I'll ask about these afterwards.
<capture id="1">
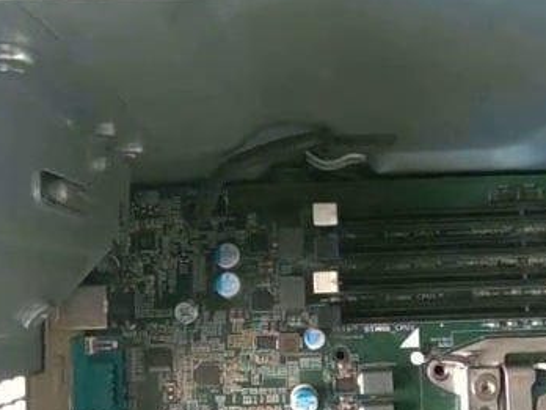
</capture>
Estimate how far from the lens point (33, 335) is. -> 6.7 in.
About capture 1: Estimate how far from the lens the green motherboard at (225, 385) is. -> 7.8 in.
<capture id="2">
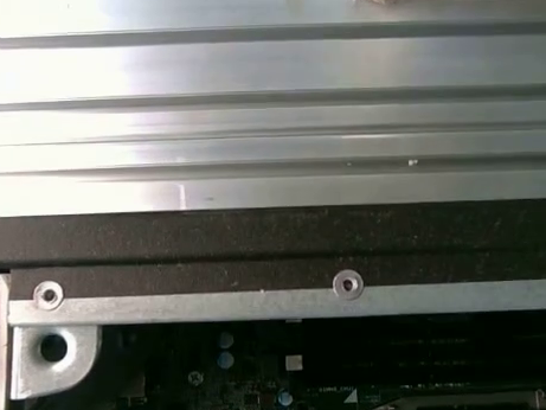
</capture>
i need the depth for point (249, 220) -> 3.1 in.
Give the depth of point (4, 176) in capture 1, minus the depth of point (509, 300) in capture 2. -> 1.1 in.
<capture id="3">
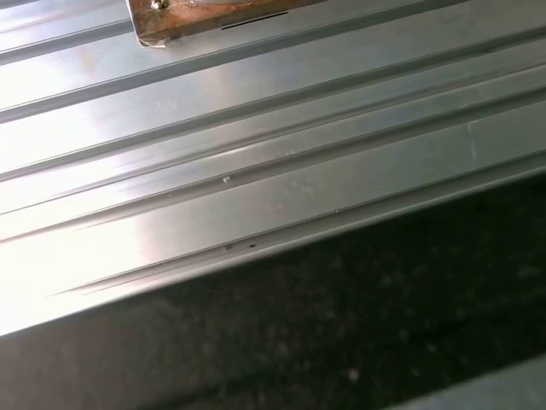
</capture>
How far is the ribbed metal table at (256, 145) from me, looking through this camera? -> 8.2 in.
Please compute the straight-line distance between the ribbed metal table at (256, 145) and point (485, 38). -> 6.5 in.
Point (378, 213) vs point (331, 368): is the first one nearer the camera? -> No.
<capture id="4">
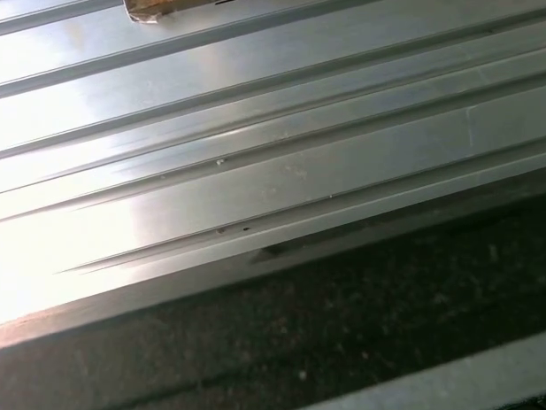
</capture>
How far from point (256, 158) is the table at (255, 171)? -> 0.3 in.
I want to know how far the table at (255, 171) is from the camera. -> 8.5 in.
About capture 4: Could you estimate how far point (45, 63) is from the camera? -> 8.3 in.
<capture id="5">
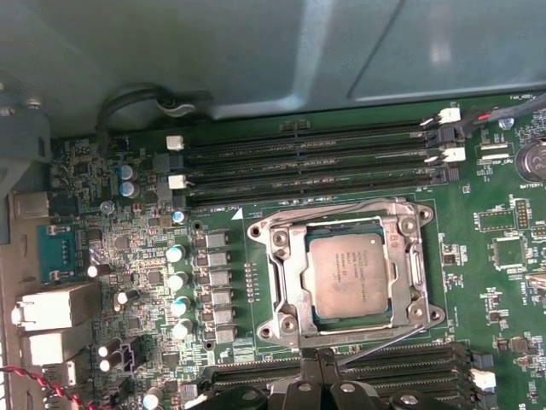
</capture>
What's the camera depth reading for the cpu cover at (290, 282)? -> 7.1 in.
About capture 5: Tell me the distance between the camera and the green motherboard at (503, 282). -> 7.3 in.
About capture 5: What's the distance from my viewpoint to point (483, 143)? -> 7.4 in.
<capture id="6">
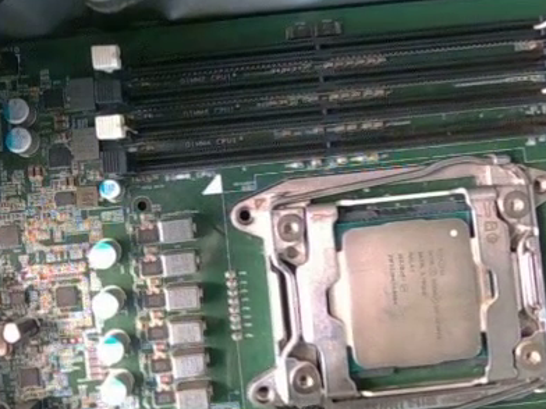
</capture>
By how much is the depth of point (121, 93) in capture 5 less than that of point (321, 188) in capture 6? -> 0.9 in.
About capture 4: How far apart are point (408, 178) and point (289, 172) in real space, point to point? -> 2.9 in.
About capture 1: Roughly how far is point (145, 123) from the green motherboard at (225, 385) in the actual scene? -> 3.7 in.
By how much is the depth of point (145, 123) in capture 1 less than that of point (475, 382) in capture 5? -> 1.0 in.
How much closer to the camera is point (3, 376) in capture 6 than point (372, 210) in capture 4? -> 1.9 in.
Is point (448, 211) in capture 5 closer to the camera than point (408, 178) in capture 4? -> Yes.
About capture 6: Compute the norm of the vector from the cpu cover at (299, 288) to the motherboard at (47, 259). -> 3.1 in.
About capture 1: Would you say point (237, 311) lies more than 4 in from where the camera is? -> Yes.
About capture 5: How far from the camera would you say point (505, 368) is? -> 7.3 in.
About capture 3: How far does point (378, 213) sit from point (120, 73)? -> 7.2 in.
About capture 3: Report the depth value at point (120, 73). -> 8.4 in.
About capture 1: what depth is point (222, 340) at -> 7.9 in.
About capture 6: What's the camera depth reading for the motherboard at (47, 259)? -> 6.7 in.
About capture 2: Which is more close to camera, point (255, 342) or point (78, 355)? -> Point (78, 355).
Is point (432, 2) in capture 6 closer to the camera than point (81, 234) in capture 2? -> No.
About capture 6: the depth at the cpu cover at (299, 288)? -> 6.7 in.
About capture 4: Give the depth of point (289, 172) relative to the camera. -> 8.5 in.
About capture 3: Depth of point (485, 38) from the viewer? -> 8.6 in.
